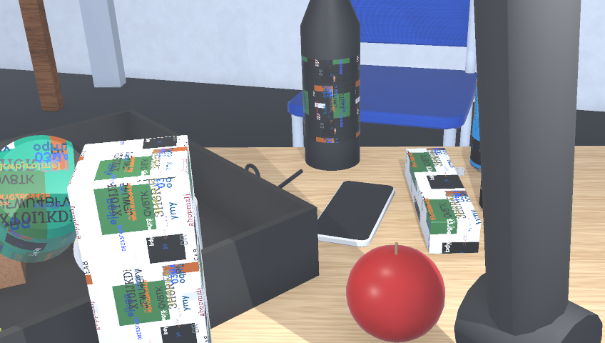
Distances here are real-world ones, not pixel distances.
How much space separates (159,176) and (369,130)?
92.65 inches

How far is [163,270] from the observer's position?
380 millimetres

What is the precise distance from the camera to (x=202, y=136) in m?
2.688

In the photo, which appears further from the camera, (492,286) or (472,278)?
(472,278)

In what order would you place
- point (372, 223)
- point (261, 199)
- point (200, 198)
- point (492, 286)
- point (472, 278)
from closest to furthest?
point (492, 286) → point (472, 278) → point (261, 199) → point (372, 223) → point (200, 198)

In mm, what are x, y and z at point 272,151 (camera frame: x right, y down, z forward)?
(-43, -29, 911)

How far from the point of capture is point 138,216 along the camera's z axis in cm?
36.3

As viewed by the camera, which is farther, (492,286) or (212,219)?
(212,219)

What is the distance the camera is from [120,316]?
1.275 ft

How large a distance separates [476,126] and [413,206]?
0.148 metres

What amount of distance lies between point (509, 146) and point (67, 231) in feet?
1.155

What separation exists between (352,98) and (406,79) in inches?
37.75

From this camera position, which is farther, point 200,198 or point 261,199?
point 200,198

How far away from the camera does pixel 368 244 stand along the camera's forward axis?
0.660 metres

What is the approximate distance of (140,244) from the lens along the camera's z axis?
371mm

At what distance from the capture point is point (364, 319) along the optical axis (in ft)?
1.630

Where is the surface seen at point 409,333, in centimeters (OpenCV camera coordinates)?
(8.3, 12.6, 49.1)

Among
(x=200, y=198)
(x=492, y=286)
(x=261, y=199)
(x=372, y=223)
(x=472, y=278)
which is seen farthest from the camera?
(x=200, y=198)

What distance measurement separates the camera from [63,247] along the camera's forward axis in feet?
1.821

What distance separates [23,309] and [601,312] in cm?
51.7

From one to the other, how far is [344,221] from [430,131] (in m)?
2.021

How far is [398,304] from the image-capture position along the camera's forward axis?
481 millimetres

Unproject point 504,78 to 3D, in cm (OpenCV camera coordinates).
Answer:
(8.6, -3.9, 26.8)
